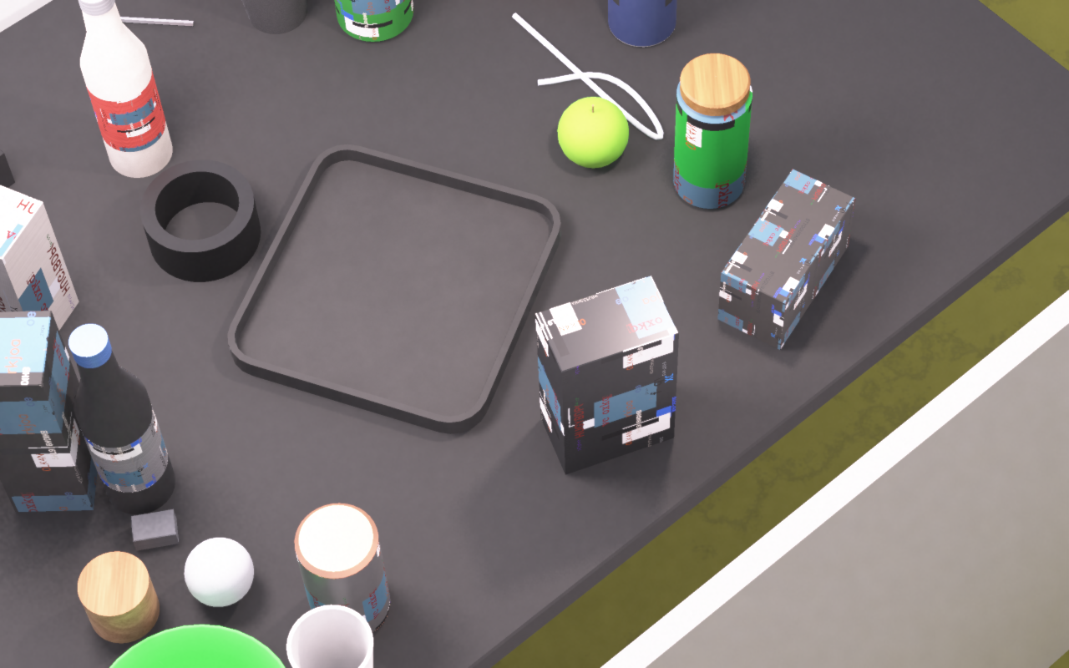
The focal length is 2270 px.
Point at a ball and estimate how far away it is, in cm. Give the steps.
Pixel: (219, 572)
Opposite edges: (184, 572), (253, 572)
Size in the image = 253 - 184 = 69 px
True size ≈ 5.5 cm
Depth = focal length · true size / size in the image = 2270 · 5.5 / 69 = 180.9 cm
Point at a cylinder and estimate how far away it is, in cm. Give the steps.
Pixel: (119, 597)
Opposite edges: (101, 555), (137, 639)
Size in the image = √((137 - 101)² + (639 - 555)²) = 91 px
True size ≈ 7.5 cm
Depth = focal length · true size / size in the image = 2270 · 7.5 / 91 = 187.1 cm
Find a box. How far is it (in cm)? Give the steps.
Pixel: (785, 259)
Opposite edges: (738, 329), (832, 187)
Size in the image = √((832 - 738)² + (329 - 187)²) = 170 px
True size ≈ 15.0 cm
Depth = focal length · true size / size in the image = 2270 · 15.0 / 170 = 200.3 cm
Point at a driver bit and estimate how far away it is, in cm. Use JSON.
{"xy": [157, 22], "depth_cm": 221.5}
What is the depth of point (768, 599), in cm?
165.1
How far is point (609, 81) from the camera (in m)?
2.17
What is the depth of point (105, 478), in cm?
188.4
